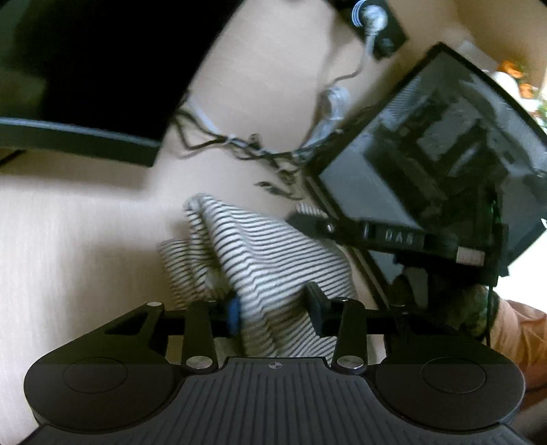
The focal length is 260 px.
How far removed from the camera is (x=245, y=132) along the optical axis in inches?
16.75

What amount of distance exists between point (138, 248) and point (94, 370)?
16.4cm

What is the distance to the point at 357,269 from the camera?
437mm

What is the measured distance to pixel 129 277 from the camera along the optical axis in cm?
17.5

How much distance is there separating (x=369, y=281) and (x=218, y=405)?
41.9 centimetres

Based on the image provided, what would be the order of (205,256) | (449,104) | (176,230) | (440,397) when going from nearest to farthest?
(440,397), (205,256), (176,230), (449,104)

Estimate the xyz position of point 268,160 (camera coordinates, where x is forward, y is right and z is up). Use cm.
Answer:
(44.6, -1.1, 12.2)

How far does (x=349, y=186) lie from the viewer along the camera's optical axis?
1.477ft

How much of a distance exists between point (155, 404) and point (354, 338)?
0.060 metres

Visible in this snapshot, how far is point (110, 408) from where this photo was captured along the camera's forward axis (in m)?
0.038

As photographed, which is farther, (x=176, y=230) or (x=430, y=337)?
(x=176, y=230)

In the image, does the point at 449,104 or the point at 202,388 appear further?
the point at 449,104

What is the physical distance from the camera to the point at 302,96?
0.415 meters

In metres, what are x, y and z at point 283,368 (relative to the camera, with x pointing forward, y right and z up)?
(0.061, 0.002, -0.037)

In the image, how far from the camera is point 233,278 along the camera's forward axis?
132 mm

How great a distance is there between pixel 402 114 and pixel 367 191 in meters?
0.154

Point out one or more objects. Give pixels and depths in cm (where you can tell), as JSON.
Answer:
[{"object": "computer case", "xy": [444, 144], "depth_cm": 33.3}, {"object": "black-and-white striped garment", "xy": [270, 253]}, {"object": "dark monitor", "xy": [85, 68], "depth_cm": 8.4}, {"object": "pale table", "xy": [68, 246], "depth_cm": 15.0}]

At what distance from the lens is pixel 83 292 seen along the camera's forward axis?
141 mm
